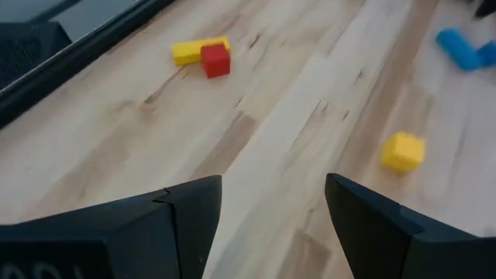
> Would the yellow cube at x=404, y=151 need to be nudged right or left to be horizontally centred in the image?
left
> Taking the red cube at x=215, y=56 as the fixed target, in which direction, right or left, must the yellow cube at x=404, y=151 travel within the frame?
left
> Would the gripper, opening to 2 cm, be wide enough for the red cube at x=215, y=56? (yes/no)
no
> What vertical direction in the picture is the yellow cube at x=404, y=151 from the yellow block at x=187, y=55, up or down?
down
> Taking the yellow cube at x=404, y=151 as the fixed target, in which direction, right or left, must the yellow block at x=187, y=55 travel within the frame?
right
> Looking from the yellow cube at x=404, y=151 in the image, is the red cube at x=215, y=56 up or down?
up
